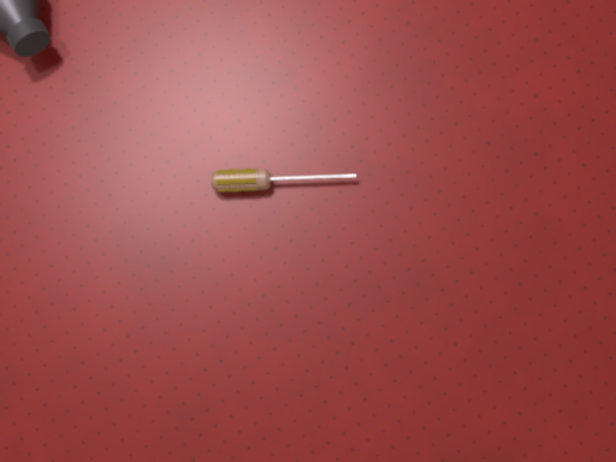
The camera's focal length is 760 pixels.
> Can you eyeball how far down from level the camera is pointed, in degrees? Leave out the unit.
79
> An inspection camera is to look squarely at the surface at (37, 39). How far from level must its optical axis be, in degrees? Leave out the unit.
0
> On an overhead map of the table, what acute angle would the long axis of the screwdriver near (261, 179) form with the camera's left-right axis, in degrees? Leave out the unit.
1
